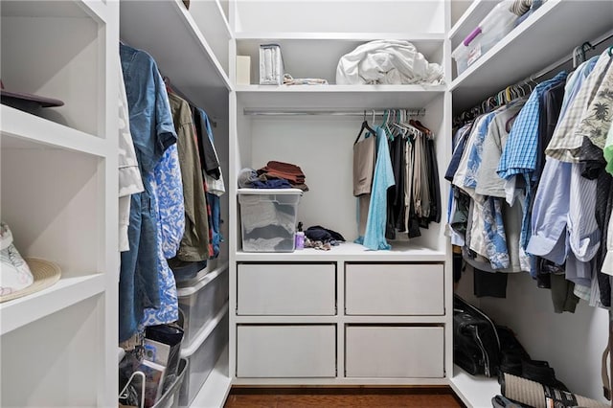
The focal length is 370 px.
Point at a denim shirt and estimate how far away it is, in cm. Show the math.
Location: (142, 205)
Edges: (124, 340), (147, 56)
Apparent span = sqrt((147 - 124)^2 + (340 - 56)^2) = 285 px
Physical span ≈ 97.8 cm
Distance from the camera = focal length * physical span / apparent span = 370 * 97.8 / 285 = 127.0 cm
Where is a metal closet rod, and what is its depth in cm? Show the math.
Location: (329, 112)
Edges: (242, 112), (424, 112)
Apparent span = 424 - 242 = 182 px
Physical span ≈ 122.0 cm
Distance from the camera = focal length * physical span / apparent span = 370 * 122.0 / 182 = 248.0 cm
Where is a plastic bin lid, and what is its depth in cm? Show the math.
Location: (269, 192)
Edges: (237, 191), (303, 192)
Apparent span = sqrt((303 - 237)^2 + (192 - 191)^2) = 66 px
Physical span ≈ 36.6 cm
Distance from the camera = focal length * physical span / apparent span = 370 * 36.6 / 66 = 205.2 cm
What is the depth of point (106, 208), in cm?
100.0
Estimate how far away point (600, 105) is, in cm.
117.0
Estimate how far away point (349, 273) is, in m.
2.088
